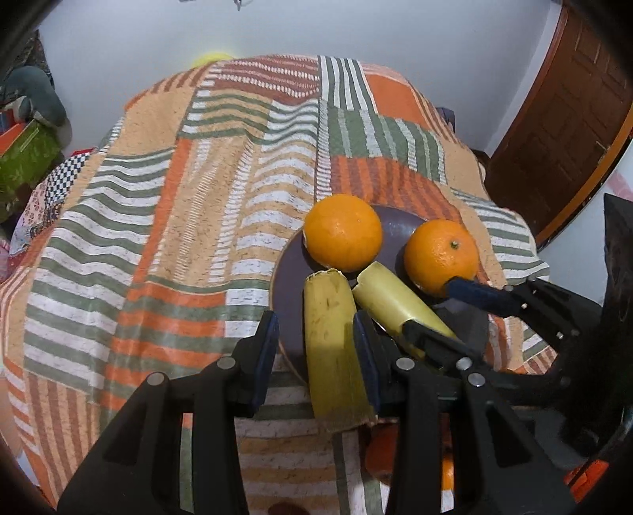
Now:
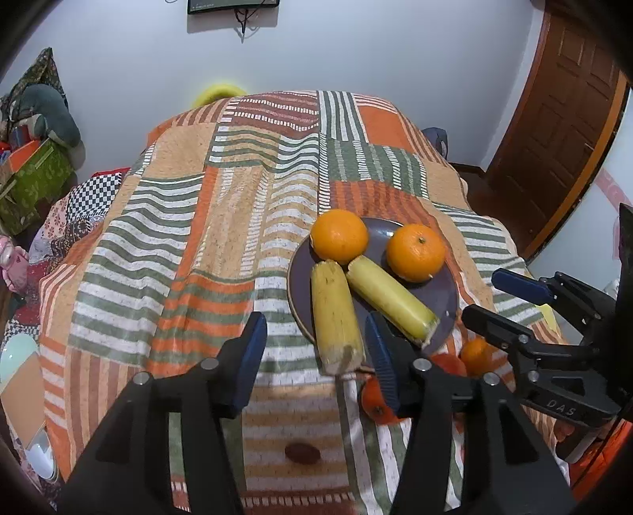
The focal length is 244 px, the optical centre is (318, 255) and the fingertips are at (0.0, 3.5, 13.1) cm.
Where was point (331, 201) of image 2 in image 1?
[332, 181]
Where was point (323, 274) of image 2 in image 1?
[323, 293]
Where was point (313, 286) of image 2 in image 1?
[308, 308]
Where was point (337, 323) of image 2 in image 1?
[340, 368]
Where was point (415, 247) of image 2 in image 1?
[447, 253]
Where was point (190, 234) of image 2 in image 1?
[153, 224]
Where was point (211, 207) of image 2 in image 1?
[180, 189]
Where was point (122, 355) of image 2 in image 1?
[77, 381]
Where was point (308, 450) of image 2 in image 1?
[295, 510]
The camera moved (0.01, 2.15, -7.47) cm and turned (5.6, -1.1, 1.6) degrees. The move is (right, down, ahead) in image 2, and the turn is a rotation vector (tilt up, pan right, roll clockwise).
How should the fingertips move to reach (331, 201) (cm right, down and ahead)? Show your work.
Match in image 1: (332, 181)
Lens distortion: small
With the camera's turn undone = (332, 181) rotated by (-5.6, 1.1, -1.6) degrees = (335, 206)
Disparity in y = 206 - 201 = 5 px, too small to triangulate
Estimated depth ≈ 35.2 cm
Right of the camera ≈ 2.0 cm
Down from the camera ≈ -8.0 cm
From the fingertips = (right, down, depth) - fingertips = (2.0, -8.0, 35.2) - (0.0, 3.5, 13.1) = (2.0, -11.5, 22.1) cm
Is that point where the fingertips would close? no
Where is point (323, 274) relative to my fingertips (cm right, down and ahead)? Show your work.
Match in image 1: (323, 293)
Lens distortion: small
With the camera's turn undone = (323, 293) rotated by (-5.6, 1.1, -1.6) degrees = (329, 318)
Disparity in y = 318 - 274 = 44 px
Pixels from centre = 318 - 255 = 63 px
Depth = (focal length × move down - pixels from centre × move ahead) / disparity = (244 × 2.15 - 63 × (-7.47)) / 44 = (524.6 - (-470.61)) / 44 = 995.21 / 44 = 22.6 cm
Right of the camera = (x - centre x) × depth / focal length = (323 - 318) × 22.6 / 244 = 0.5 cm
Down from the camera = (y - centre y) × depth / focal length = (274 - 255) × 22.6 / 244 = 1.8 cm
From the fingertips = (right, down, depth) - fingertips = (0.5, 1.8, 22.6) - (0.0, 3.5, 13.1) = (0.5, -1.7, 9.5) cm
Is that point where the fingertips would close? no
